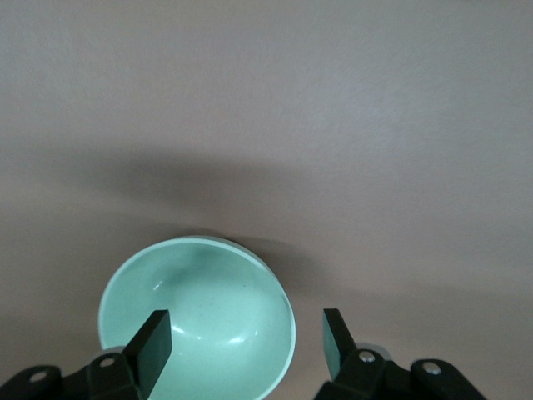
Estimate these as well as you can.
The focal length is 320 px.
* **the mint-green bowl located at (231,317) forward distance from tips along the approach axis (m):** 0.095
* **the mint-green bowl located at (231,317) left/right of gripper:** left
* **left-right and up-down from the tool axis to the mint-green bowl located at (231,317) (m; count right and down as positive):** -0.018, 0.046
